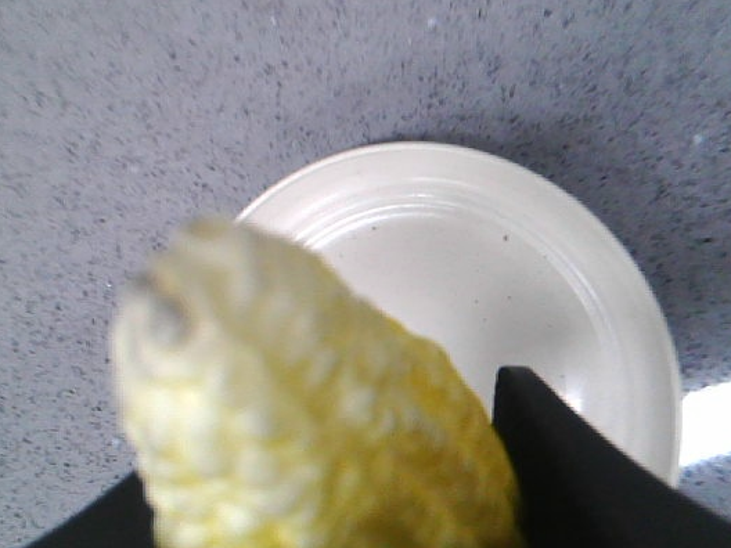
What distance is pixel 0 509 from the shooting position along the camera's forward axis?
34.8cm

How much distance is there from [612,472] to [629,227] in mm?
214

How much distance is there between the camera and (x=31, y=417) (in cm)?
34.6

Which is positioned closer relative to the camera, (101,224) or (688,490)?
(688,490)

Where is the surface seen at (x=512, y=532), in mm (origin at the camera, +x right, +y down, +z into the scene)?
(17, 30, 82)

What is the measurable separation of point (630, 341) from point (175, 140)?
22.3cm

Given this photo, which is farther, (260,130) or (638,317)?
(260,130)

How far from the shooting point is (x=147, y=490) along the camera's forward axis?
80 mm

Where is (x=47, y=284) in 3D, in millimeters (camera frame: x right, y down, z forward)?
(-158, 5, 348)

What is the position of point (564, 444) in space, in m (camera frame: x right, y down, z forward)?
(0.025, 0.022, 0.089)

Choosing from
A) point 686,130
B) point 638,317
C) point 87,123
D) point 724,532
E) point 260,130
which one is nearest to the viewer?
point 724,532

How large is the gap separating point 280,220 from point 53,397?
152 mm

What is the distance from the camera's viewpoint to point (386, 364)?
8.3 centimetres

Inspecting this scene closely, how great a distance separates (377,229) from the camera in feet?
0.960

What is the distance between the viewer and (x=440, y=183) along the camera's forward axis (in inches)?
11.02

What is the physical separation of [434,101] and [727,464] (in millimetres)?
187

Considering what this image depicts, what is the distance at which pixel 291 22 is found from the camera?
31.9cm

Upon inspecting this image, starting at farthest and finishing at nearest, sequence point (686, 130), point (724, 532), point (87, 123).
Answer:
point (87, 123) > point (686, 130) > point (724, 532)

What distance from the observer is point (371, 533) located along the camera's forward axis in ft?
0.251

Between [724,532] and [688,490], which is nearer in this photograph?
[724,532]

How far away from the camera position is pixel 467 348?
0.286 meters

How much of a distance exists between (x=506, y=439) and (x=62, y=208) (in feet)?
1.004
